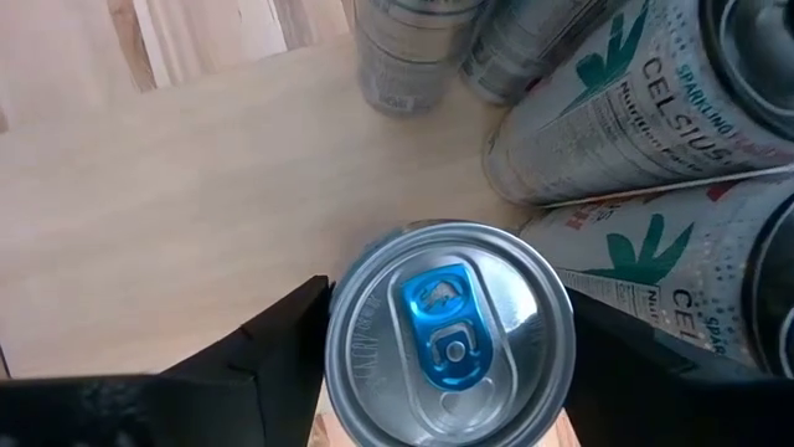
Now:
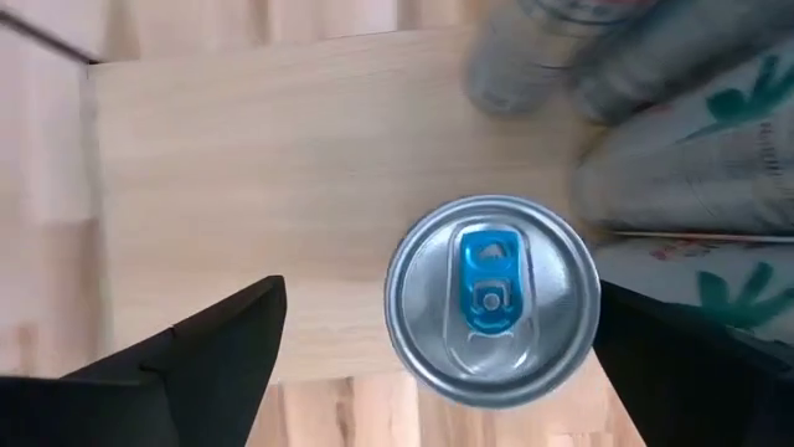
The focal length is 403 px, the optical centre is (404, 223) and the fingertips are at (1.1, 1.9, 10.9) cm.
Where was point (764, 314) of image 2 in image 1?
[665, 266]
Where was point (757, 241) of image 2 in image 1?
[651, 193]
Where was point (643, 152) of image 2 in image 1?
[538, 127]
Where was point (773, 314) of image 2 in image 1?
[672, 265]
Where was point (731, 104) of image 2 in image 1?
[595, 69]
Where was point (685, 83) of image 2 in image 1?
[562, 53]
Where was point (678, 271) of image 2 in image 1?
[591, 237]
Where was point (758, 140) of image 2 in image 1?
[623, 100]
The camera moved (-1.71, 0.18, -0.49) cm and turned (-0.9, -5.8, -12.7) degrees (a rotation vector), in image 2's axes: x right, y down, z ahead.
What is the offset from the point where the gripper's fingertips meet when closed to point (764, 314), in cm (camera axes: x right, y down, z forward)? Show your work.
In image 1: (665, 266)
Lens distortion: small
Corrected for the turn = (665, 266) rotated by (0.9, 5.8, 12.7) degrees = (709, 328)
Parallax in x = 709 - 764 = -55 px
Pixels from centre = 709 - 404 = 305 px
Depth = (focal length * move right - pixels from centre * move ahead) / parallax = (403 * (-1.71) - 305 * (-0.49)) / (-55) = (-689.13 - (-149.45)) / (-55) = -539.68 / (-55) = 9.8 cm
Right of the camera = (x - centre x) * depth / focal length = (764 - 404) * 9.8 / 403 = 8.8 cm
Down from the camera = (y - centre y) * depth / focal length = (314 - 223) * 9.8 / 403 = 2.2 cm
Offset = (right, down, depth) - fingertips = (8.8, 2.2, 9.8) - (1.1, 1.9, 10.9) = (7.7, 0.3, -1.1) cm
Between the fingers? no
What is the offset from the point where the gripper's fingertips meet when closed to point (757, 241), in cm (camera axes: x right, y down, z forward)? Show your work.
In image 1: (651, 193)
Lens distortion: small
Corrected for the turn = (651, 193) rotated by (0.9, 5.8, 12.7) degrees = (712, 248)
Parallax in x = 712 - 757 = -45 px
Pixels from centre = 712 - 404 = 308 px
Depth = (focal length * move right - pixels from centre * move ahead) / parallax = (403 * (-1.71) - 308 * (-0.49)) / (-45) = (-689.13 - (-150.92)) / (-45) = -538.21 / (-45) = 12.0 cm
Right of the camera = (x - centre x) * depth / focal length = (757 - 404) * 12.0 / 403 = 10.5 cm
Down from the camera = (y - centre y) * depth / focal length = (241 - 223) * 12.0 / 403 = 0.5 cm
Offset = (right, down, depth) - fingertips = (10.5, 0.5, 12.0) - (1.1, 1.9, 10.9) = (9.4, -1.4, 1.1) cm
Between the fingers? no
